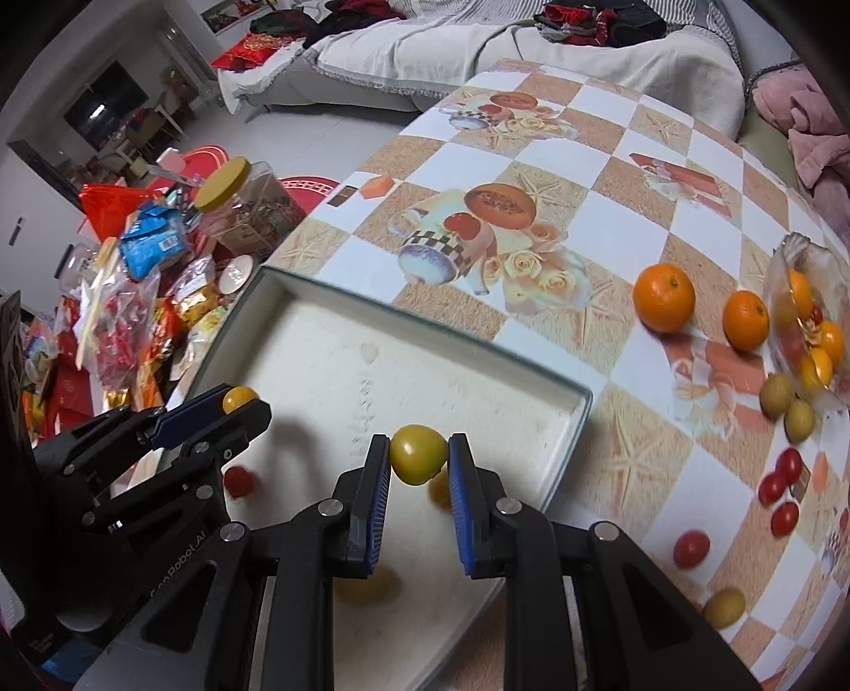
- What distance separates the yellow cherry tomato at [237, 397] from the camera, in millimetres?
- Somewhere near 152 millimetres.
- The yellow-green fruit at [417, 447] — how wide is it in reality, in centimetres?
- 2.1 centimetres
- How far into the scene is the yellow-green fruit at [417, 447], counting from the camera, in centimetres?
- Depth: 11.0 centimetres.
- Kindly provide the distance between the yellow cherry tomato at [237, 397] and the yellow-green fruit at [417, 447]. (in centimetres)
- Roughly 10.3 centimetres.
